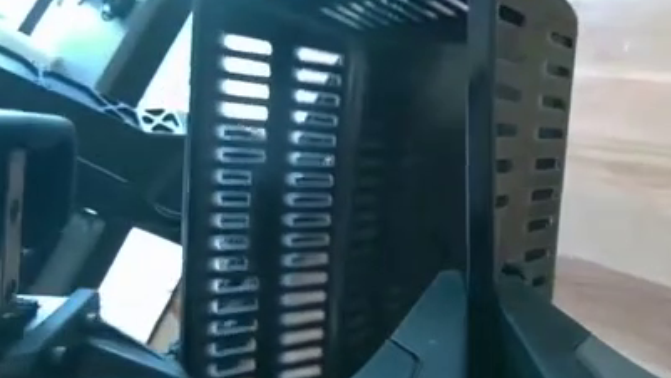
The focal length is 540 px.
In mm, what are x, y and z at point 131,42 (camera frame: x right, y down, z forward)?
(-281, -206, 819)

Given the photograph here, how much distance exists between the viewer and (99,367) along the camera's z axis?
0.16 m

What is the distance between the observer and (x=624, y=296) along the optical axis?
0.990ft

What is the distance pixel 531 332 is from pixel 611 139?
1.089ft

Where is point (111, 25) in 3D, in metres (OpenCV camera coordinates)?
(-0.335, -0.248, 0.892)

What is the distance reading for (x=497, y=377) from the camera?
8.0 centimetres

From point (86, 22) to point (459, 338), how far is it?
1.08 m

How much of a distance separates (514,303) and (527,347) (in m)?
0.02

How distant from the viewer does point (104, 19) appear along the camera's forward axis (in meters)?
0.93

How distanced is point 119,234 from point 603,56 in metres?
0.72

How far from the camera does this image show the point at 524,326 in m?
0.07

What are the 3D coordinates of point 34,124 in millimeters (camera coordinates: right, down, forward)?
(-83, -18, 167)

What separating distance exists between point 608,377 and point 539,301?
0.081 feet

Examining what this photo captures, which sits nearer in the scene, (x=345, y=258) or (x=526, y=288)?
(x=526, y=288)

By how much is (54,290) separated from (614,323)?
0.79 meters

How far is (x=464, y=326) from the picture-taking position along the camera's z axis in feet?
0.25

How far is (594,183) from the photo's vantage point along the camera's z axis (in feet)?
1.15

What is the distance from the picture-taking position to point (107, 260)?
854 millimetres

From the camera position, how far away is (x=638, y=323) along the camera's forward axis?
0.29 m
